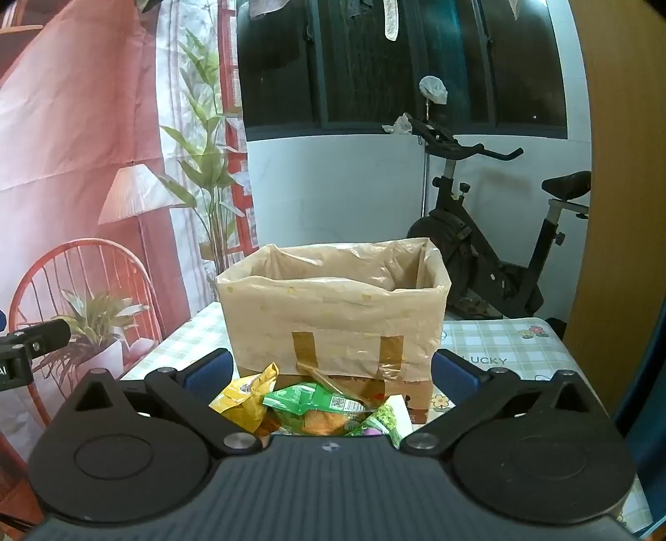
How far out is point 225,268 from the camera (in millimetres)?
961

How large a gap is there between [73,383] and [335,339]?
0.571 meters

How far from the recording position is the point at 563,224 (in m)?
1.081

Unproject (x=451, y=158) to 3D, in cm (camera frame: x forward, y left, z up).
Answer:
(113.0, -49.0, 47.2)

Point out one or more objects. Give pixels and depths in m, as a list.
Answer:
- green packet [312, 399]: 0.353 m
- yellow packet [243, 395]: 0.361 m
- checked tablecloth [499, 346]: 0.562 m
- exercise bike [488, 251]: 1.285 m
- cardboard box [333, 320]: 0.369 m

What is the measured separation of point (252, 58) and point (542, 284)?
6.061ft

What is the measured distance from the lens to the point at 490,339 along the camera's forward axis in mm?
591

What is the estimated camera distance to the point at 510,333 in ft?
1.966

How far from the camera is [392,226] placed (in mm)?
1768

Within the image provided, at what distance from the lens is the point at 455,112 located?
1641 mm

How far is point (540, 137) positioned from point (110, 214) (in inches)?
64.62

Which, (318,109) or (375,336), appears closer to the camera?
(375,336)

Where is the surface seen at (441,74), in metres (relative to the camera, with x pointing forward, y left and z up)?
(1.633, -0.725, 1.317)

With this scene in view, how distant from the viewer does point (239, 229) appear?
101.4 centimetres

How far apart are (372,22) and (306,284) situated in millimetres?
2039

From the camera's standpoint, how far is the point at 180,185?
75.0 cm

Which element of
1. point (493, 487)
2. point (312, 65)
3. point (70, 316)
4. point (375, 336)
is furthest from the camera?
point (312, 65)

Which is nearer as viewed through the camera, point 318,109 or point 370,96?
point 318,109
